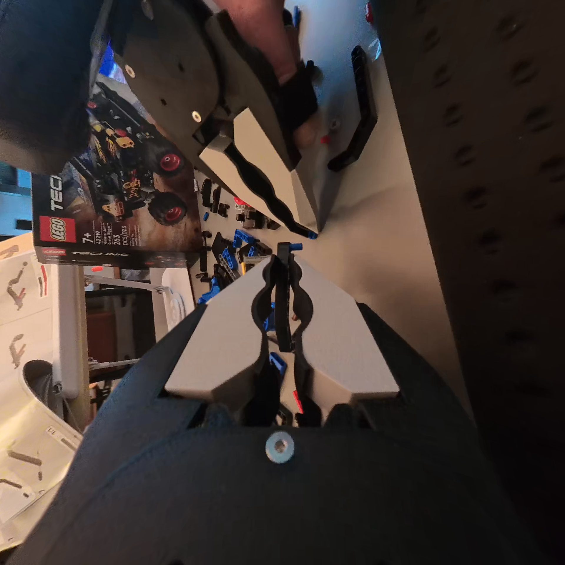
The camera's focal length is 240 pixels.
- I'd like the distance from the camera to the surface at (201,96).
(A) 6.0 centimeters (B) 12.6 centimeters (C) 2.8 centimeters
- (B)
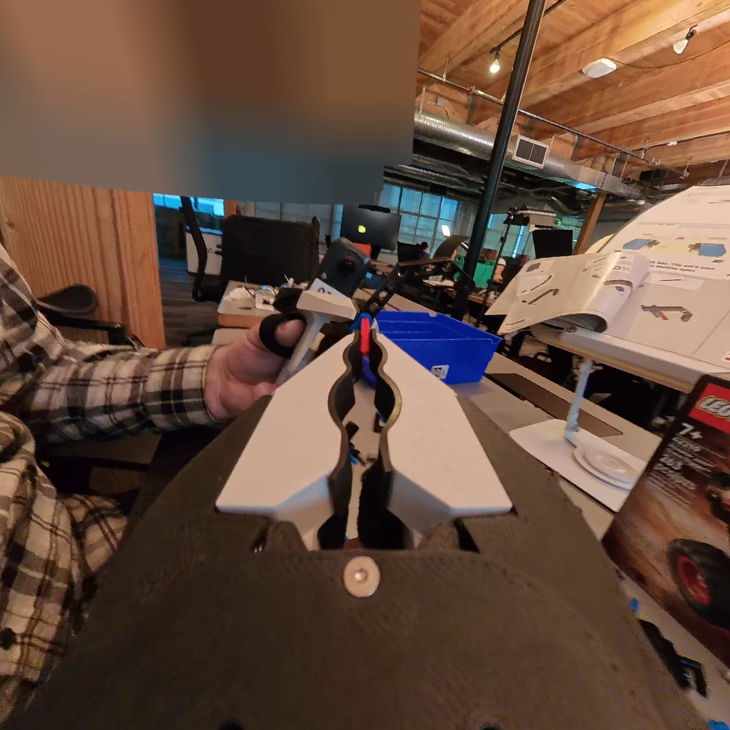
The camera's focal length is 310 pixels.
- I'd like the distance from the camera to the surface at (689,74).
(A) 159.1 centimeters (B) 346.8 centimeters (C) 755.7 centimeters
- (B)
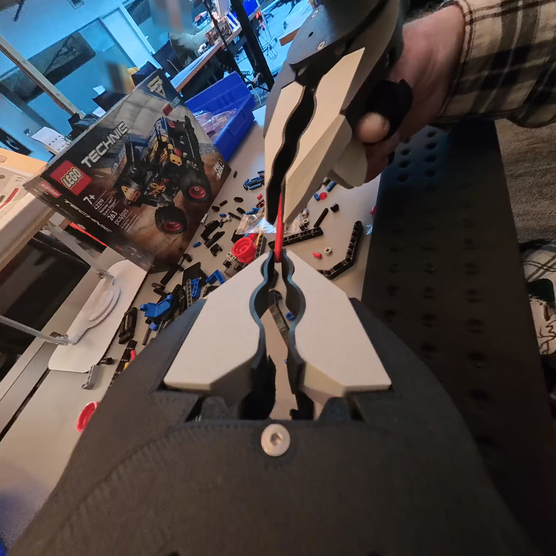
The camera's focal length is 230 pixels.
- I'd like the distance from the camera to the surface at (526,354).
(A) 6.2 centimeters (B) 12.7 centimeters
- (B)
